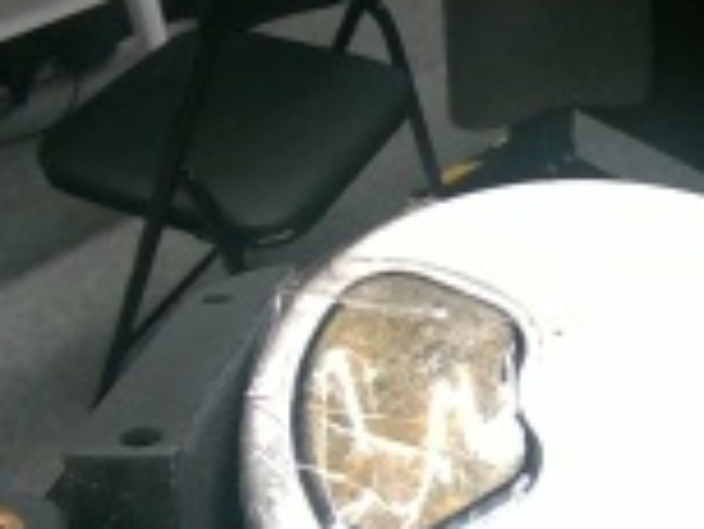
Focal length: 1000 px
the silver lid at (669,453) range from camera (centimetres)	7.4
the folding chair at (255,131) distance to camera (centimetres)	119.7
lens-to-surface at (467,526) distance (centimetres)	7.2
